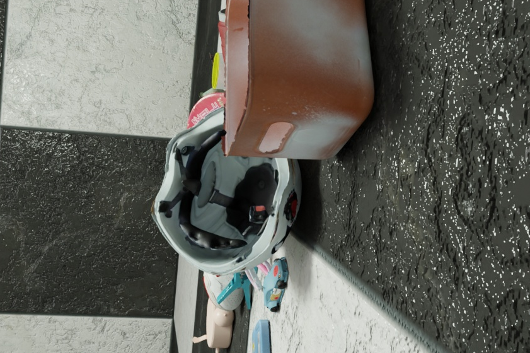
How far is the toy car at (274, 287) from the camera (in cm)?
100.1
